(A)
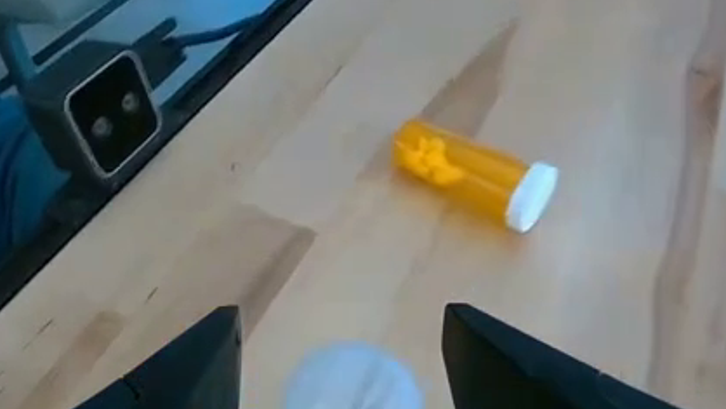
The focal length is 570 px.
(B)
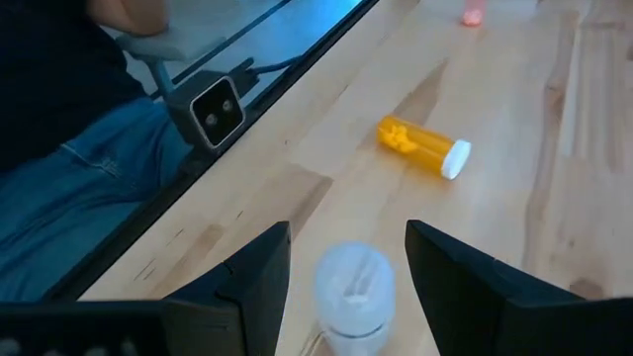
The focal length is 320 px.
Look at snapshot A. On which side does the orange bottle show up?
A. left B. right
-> B
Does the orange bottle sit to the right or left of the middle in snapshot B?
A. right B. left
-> A
